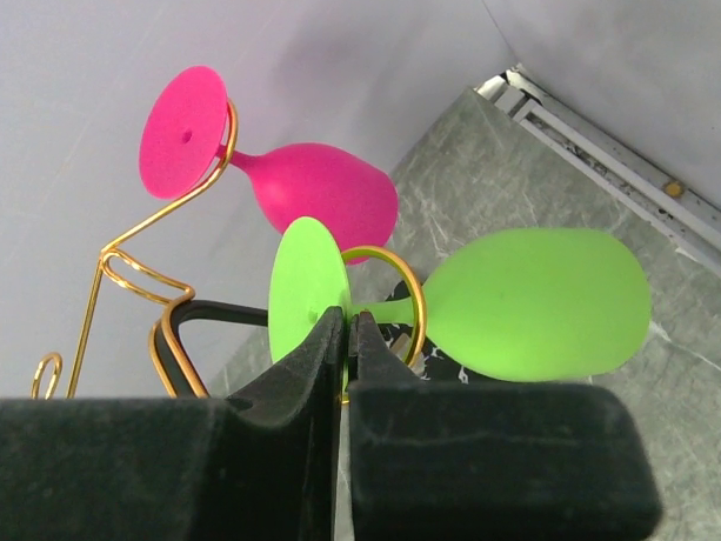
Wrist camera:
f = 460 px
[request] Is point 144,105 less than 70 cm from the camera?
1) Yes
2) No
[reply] 1) Yes
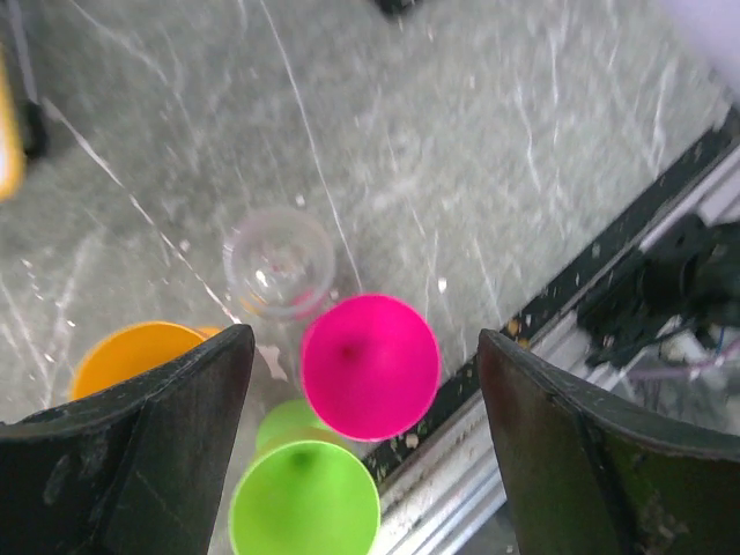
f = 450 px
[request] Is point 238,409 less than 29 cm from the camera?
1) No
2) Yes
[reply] 2) Yes
